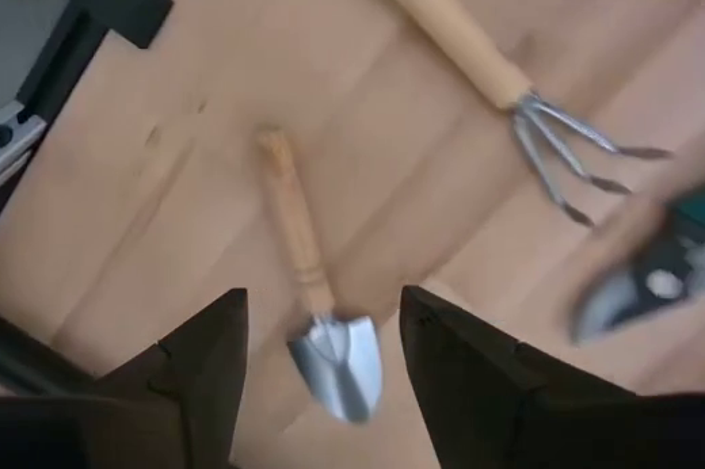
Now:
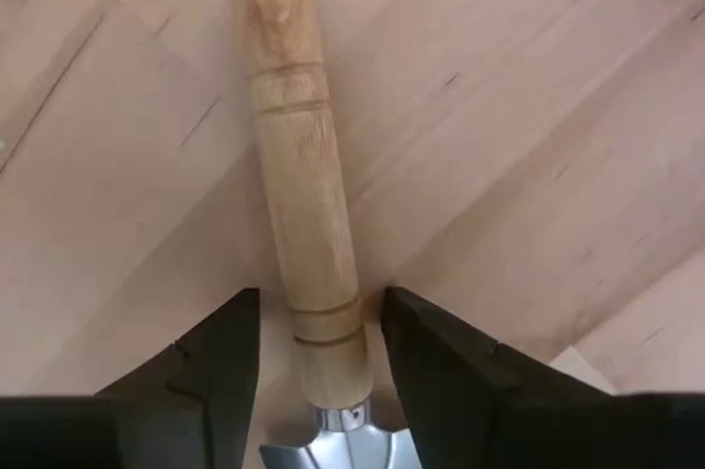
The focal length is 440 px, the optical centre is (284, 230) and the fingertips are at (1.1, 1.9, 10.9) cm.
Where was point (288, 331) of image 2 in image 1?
[293, 279]
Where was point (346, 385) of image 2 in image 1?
[321, 301]
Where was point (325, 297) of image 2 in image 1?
[307, 260]
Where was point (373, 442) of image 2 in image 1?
[339, 329]
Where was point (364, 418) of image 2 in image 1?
[332, 316]
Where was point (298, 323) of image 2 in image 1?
[297, 273]
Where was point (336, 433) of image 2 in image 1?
[320, 325]
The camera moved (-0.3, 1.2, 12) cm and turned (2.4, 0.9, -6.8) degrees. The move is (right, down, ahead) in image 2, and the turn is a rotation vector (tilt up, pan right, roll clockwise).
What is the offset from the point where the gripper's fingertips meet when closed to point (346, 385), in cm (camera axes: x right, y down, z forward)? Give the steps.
In image 1: (321, 301)
Lens distortion: small
With the camera's turn undone = (321, 301) rotated by (-2.4, -0.9, 6.8) degrees = (305, 323)
Disparity in y = 323 - 385 = -62 px
Pixels from centre = 323 - 230 = 93 px
Depth = (focal length * move down - pixels from centre * move ahead) / disparity = (440 * 1.2 - 93 * 12) / (-62) = (528 - 1116) / (-62) = -588 / (-62) = 9.5 cm
Right of the camera = (x - centre x) * depth / focal length = (346 - 284) * 9.5 / 440 = 1.3 cm
Down from the camera = (y - centre y) * depth / focal length = (385 - 230) * 9.5 / 440 = 3.3 cm
Offset = (right, down, depth) - fingertips = (1.3, 3.3, 9.5) - (1.1, 1.9, 10.9) = (0.2, 1.4, -1.4) cm
Between the fingers? yes
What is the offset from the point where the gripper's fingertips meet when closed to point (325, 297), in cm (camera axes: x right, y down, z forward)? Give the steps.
In image 1: (307, 260)
Lens distortion: small
With the camera's turn undone = (307, 260) rotated by (-2.4, -0.9, 6.8) degrees = (295, 281)
Disparity in x = 295 - 325 = -30 px
Pixels from centre = 295 - 284 = 11 px
Depth = (focal length * move right - pixels from centre * move ahead) / disparity = (440 * (-0.3) - 11 * 12) / (-30) = (-132 - 132) / (-30) = -264 / (-30) = 8.8 cm
Right of the camera = (x - centre x) * depth / focal length = (325 - 284) * 8.8 / 440 = 0.8 cm
Down from the camera = (y - centre y) * depth / focal length = (297 - 230) * 8.8 / 440 = 1.3 cm
Offset = (right, down, depth) - fingertips = (0.8, 1.3, 8.8) - (1.1, 1.9, 10.9) = (-0.3, -0.6, -2.1) cm
Between the fingers? maybe
